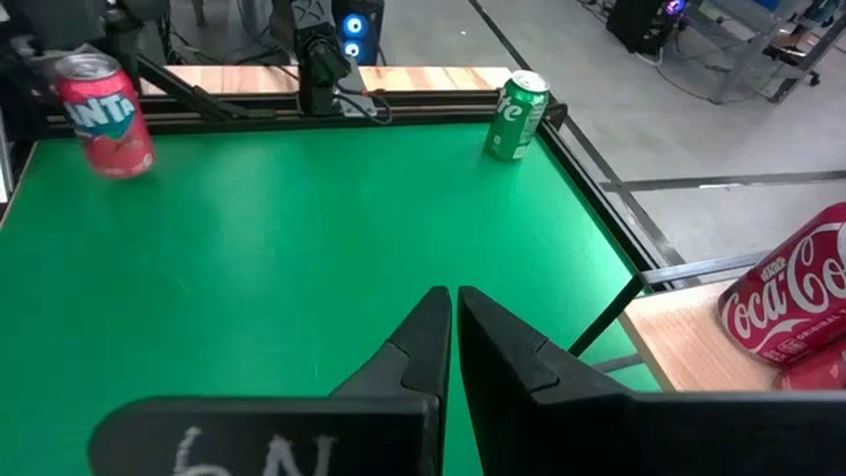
Is the gripper opening of 3.3 cm wide enough to fit around the green Sprite can at (524, 99)? (Y/N)
N
The red can at (95, 87) stays put; if you carried the Coca-Cola can at (783, 304) there, would you move it right or left across the image?
left
Against the green Sprite can at (524, 99) as a reference, what is the depth of the Coca-Cola can at (783, 304) relative to the camera? Answer farther or closer.
closer
I need the red can at (95, 87) at the green Sprite can at (524, 99). Do I move it left or right in the picture?
right
